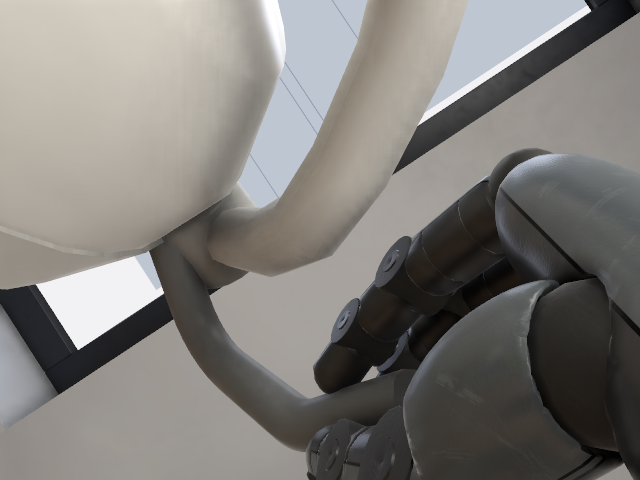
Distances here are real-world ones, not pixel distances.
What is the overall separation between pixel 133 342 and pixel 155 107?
120.3 cm

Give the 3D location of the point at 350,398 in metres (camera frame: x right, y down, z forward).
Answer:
(0.009, 0.045, 0.169)

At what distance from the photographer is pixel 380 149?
143 millimetres

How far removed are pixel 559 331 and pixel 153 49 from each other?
0.362ft

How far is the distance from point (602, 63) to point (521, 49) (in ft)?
0.889

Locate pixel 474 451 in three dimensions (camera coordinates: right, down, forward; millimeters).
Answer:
(23, 32, 89)

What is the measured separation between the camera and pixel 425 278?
0.155 metres

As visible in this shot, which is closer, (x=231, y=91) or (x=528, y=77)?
(x=231, y=91)

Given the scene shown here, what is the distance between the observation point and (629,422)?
68 mm

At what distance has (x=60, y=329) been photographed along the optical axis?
128.9 cm

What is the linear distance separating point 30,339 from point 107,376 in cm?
33.0

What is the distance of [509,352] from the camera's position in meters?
0.084

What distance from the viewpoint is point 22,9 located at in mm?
123

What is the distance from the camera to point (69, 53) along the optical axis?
5.16 inches

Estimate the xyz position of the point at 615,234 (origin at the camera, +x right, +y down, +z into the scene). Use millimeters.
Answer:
(43, -1, 85)

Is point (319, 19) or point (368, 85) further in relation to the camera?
point (319, 19)

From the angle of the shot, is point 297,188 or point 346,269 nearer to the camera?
point 297,188

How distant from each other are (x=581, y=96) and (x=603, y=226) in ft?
3.483

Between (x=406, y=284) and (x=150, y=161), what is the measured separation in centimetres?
7.7

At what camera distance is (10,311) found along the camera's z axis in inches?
50.32

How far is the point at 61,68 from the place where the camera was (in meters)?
0.132

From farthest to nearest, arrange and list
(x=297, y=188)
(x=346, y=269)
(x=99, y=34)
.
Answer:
1. (x=346, y=269)
2. (x=297, y=188)
3. (x=99, y=34)

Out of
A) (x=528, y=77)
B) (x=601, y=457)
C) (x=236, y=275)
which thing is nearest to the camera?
(x=601, y=457)
